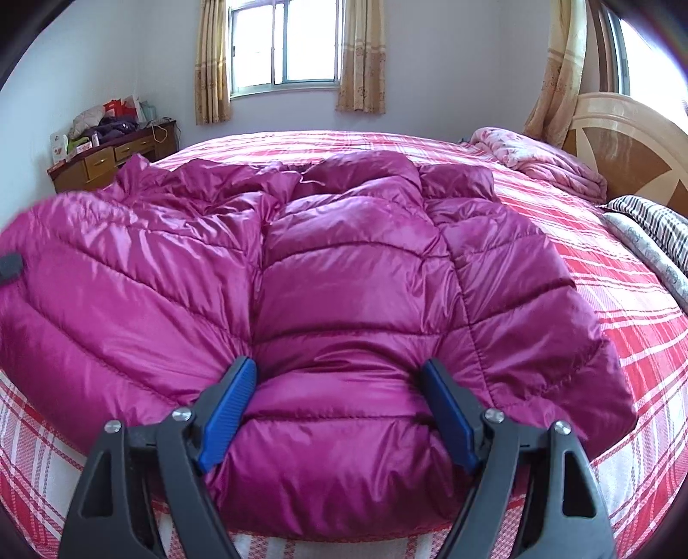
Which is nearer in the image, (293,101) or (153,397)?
(153,397)

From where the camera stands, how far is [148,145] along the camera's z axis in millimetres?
1513

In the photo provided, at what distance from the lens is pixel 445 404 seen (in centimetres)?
8.2

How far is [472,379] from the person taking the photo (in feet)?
0.34

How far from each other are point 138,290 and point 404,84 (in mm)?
2208

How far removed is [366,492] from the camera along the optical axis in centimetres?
6.9

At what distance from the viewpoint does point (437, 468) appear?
2.84 inches

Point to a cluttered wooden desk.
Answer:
[112,158]

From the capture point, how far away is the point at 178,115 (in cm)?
169.9

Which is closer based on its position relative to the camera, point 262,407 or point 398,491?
point 398,491

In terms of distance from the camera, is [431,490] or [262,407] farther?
[262,407]

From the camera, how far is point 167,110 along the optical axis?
1653 mm

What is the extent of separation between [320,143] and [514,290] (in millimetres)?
774

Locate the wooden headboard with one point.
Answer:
(623, 142)

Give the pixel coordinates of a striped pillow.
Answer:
(653, 232)

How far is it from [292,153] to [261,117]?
1724mm

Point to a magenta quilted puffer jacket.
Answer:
[344, 267]

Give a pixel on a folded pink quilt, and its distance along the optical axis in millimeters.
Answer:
[537,158], 616 millimeters

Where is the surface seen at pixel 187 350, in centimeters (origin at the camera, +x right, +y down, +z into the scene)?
(-7.1, 2.7, 10.9)

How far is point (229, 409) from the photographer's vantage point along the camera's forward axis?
8.1 centimetres

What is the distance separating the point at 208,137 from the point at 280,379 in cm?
254.5

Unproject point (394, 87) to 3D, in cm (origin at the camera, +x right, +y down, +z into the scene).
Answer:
(44.2, -157.2, 152.5)
